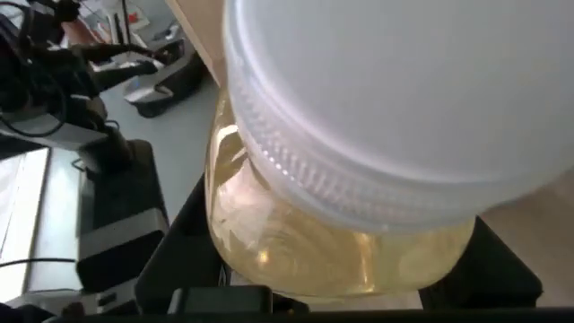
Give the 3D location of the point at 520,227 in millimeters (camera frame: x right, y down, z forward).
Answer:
(323, 94, 399)

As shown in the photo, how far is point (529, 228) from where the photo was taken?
0.395 metres

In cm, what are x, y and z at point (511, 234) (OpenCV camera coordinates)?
(30.9, 10.3, 39.6)

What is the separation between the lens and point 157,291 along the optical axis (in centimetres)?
6.9

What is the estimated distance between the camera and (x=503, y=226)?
40.5cm

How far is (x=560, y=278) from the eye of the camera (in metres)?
0.354

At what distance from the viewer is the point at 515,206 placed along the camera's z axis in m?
0.416

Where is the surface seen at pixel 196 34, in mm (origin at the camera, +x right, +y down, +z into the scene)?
(-236, -332, 775)

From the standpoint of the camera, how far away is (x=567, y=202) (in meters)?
0.403

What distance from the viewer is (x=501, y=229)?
40.3 cm

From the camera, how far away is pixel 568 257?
36.5cm

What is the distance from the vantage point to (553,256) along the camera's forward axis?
36.9cm
